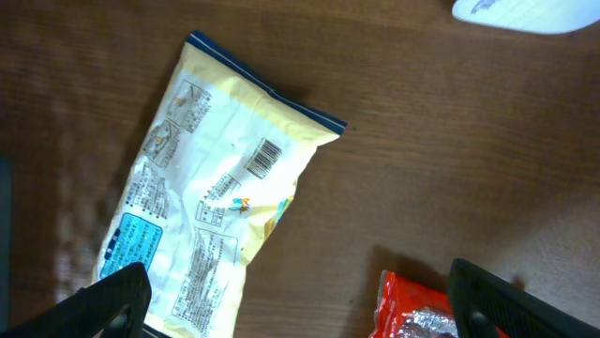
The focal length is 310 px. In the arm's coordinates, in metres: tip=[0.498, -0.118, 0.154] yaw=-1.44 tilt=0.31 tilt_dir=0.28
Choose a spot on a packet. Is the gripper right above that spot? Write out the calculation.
Packet: pixel (234, 137)
Where the gripper would land: (309, 182)
Offset right in the picture ~ -0.051 m
Offset up in the picture ~ 0.038 m
Picture right, in the arm's axes = (cos(yaw), sin(yaw)) = (cos(-1.44), sin(-1.44)) = (0.130, -0.991)
Picture up, in the arm's axes = (-sin(yaw), cos(yaw)) = (0.991, 0.130)
Move = offset right * picture right + offset up * picture up = -0.051 * (0.130, -0.991) + 0.038 * (0.991, 0.130) = (0.031, 0.055) m
Target = tip + move = (0.498, -0.118) + (0.031, 0.055) = (0.529, -0.063) m
Length of the move = sqrt(0.031**2 + 0.055**2) = 0.063 m
Lined up (within 0.02 m)? 0.063 >= 0.02, so no
